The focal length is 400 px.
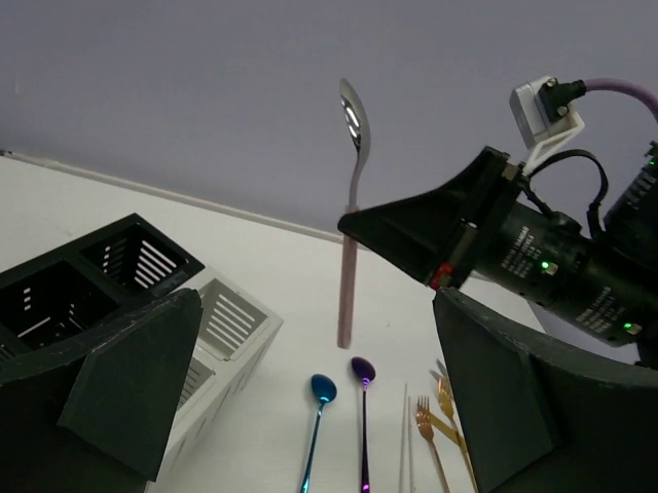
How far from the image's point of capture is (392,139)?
2.355 feet

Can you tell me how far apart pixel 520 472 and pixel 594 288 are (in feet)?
0.649

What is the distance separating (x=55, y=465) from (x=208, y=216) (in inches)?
26.42

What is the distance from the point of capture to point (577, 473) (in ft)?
0.221

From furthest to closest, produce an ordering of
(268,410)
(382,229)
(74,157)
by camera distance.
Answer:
(74,157) → (268,410) → (382,229)

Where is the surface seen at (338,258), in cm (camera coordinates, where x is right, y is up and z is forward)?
(1.4, -1.2, 78.9)

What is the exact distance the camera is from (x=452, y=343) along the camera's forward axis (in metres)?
0.128

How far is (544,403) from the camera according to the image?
0.073m

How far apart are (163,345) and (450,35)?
0.646 m

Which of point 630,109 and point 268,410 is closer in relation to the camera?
point 268,410

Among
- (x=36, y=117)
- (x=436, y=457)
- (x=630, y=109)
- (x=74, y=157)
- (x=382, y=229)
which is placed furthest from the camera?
(x=630, y=109)

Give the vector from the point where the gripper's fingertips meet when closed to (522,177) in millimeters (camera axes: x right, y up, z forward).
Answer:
(120, 61, 90)

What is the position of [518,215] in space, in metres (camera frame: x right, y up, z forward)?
(0.118, 0.024, 0.253)

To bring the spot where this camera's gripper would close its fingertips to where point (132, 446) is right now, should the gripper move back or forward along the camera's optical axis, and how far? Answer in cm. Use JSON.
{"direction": "back", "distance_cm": 5.2}

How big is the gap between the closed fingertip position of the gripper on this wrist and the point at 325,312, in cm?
52.2

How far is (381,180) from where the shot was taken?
0.777m

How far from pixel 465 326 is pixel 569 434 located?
5.2 cm

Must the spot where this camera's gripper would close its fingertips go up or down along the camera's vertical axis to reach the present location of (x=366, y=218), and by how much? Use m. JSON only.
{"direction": "up", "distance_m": 0.041}

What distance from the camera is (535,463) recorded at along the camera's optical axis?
0.253 feet

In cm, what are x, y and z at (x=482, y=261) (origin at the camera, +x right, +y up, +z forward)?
(9.8, -0.6, 26.0)

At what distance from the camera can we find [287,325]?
612mm

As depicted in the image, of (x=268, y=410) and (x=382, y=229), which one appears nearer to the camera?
(x=382, y=229)

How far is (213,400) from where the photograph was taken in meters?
0.349

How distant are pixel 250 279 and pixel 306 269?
11.6 cm

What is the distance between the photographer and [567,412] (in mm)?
66

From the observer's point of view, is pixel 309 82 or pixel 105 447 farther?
pixel 309 82

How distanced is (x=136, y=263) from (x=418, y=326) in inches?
19.33
